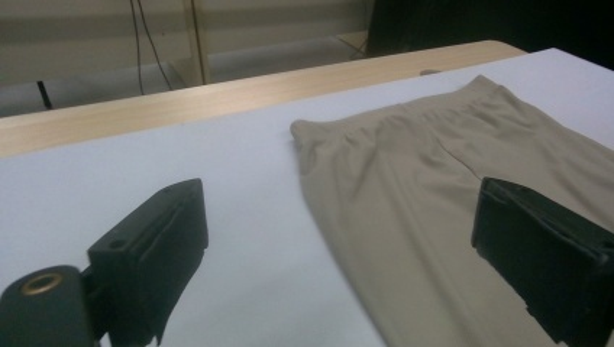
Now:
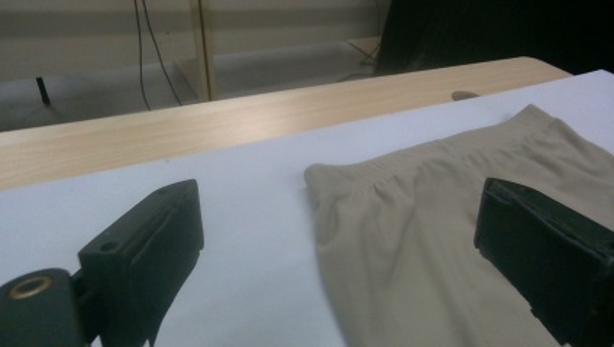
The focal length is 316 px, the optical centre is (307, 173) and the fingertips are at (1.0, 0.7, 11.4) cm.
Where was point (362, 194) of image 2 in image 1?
[335, 140]
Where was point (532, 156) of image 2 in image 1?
[476, 114]
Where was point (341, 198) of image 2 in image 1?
[318, 143]
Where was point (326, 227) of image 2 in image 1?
[307, 163]
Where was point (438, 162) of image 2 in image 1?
[397, 118]
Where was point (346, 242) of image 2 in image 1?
[323, 173]
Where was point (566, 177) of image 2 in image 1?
[503, 128]
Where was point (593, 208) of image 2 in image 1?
[521, 150]
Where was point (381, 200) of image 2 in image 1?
[350, 144]
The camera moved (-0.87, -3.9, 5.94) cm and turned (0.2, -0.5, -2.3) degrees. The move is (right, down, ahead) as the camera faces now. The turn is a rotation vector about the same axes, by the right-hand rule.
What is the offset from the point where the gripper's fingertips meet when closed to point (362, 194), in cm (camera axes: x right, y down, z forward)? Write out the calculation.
In image 1: (335, 140)
Lens distortion: small
Corrected for the turn = (335, 140) rotated by (-0.2, 0.5, 2.3) degrees = (339, 142)
Parallax in y = 142 - 194 = -52 px
Pixels from centre = 142 - 173 = -31 px
Depth = (focal length · move down - pixels from centre · move ahead) / parallax = (316 · (-3.9) - (-31) · 5.94) / (-52) = (-1232.4 - (-184.14)) / (-52) = -1048.26 / (-52) = 20.2 cm
Right of the camera = (x - centre x) · depth / focal length = (362 - 307) · 20.2 / 316 = 3.5 cm
Down from the camera = (y - centre y) · depth / focal length = (194 - 173) · 20.2 / 316 = 1.3 cm
Offset = (right, down, depth) - fingertips = (3.5, 1.3, 20.2) - (1.0, 0.7, 11.4) = (2.5, 0.6, 8.8) cm
Between the fingers? no
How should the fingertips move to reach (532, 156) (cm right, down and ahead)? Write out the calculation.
In image 1: (476, 114)
Lens distortion: small
Corrected for the turn = (476, 114) rotated by (-0.2, 0.5, 2.3) degrees = (482, 122)
Parallax in x = 482 - 532 = -50 px
Pixels from centre = 482 - 307 = 175 px
Depth = (focal length · move right - pixels from centre · move ahead) / parallax = (316 · (-0.87) - 175 · 5.94) / (-50) = (-274.92 - 1039.5) / (-50) = -1314.42 / (-50) = 26.3 cm
Right of the camera ≈ 18.9 cm
Down from the camera ≈ -1.4 cm
Offset = (right, down, depth) - fingertips = (18.9, -1.4, 26.3) - (1.0, 0.7, 11.4) = (17.9, -2.1, 14.9) cm
Between the fingers? no
